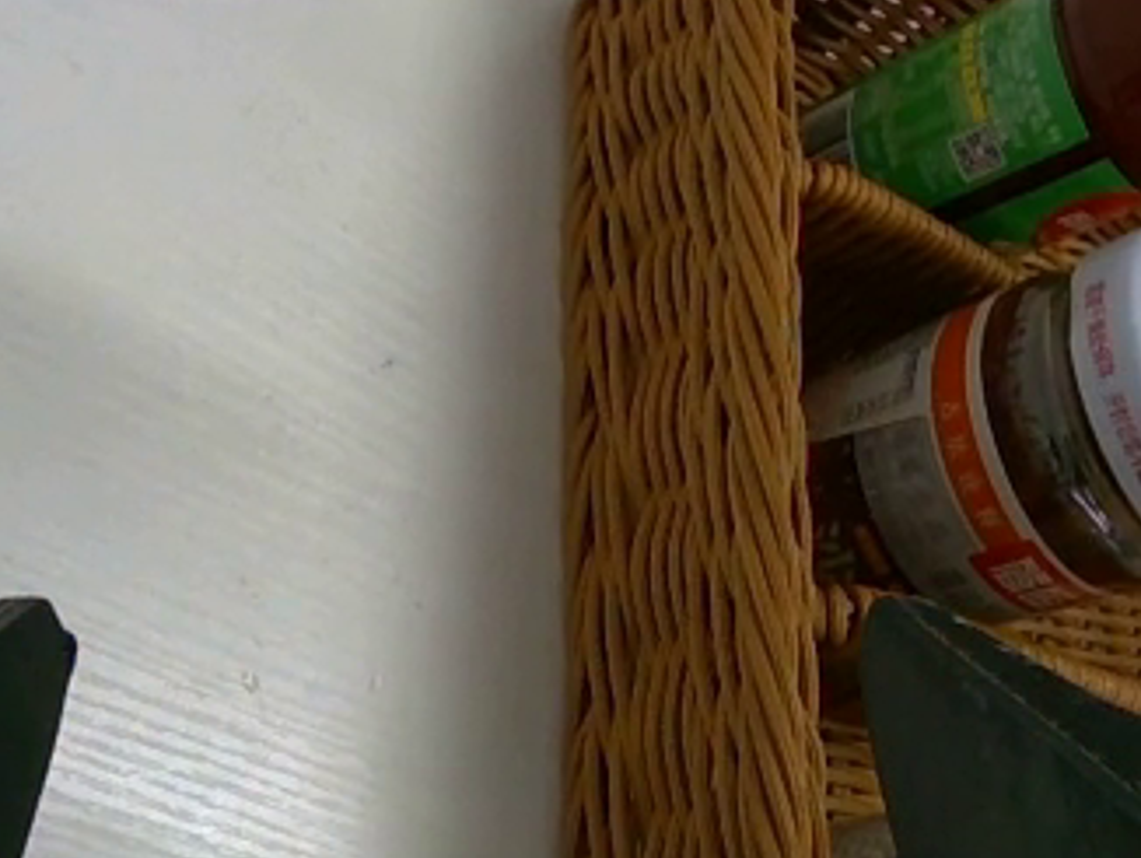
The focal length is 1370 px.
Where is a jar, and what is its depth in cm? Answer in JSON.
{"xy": [1090, 432], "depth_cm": 22.9}
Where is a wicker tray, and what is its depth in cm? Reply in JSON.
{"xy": [729, 264], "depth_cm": 24.2}
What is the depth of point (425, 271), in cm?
27.3
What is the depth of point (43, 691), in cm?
14.7
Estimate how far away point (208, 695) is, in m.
0.22
